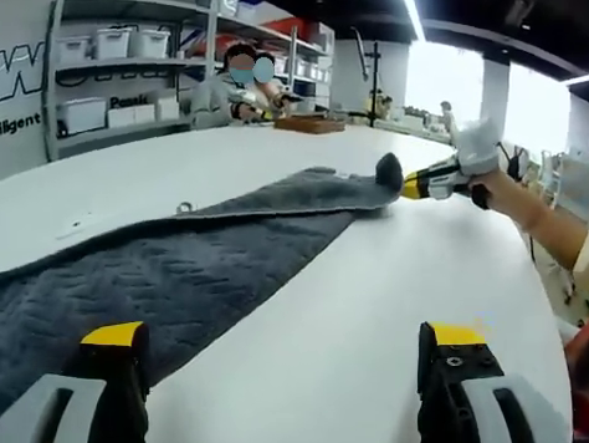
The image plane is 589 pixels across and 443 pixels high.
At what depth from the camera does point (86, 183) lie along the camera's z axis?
418mm

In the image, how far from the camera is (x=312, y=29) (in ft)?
13.540

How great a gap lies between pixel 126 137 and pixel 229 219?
2526mm

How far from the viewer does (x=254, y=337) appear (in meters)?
0.175

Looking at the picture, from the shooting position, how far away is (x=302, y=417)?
122 millimetres

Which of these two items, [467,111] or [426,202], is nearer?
[426,202]

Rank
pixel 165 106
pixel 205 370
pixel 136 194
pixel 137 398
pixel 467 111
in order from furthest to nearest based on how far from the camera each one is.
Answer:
pixel 467 111 → pixel 165 106 → pixel 136 194 → pixel 205 370 → pixel 137 398

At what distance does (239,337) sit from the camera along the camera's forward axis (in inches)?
6.82

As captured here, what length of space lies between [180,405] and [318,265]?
0.184 m

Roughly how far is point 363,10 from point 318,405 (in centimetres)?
572.7

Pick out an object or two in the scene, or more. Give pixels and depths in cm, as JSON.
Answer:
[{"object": "dark grey towel", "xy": [114, 286], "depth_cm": 18.0}, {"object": "white table", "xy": [375, 286], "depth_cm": 23.7}]

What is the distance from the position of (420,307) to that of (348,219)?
165 millimetres

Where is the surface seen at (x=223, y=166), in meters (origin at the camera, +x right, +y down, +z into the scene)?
(-0.158, -0.123, 0.562)

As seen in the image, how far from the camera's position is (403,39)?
4.536 m

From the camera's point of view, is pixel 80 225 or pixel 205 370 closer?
pixel 205 370

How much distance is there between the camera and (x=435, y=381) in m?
0.068

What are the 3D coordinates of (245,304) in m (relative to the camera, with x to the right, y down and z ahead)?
(-0.038, 0.065, 0.198)

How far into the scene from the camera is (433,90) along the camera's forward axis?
15.380ft
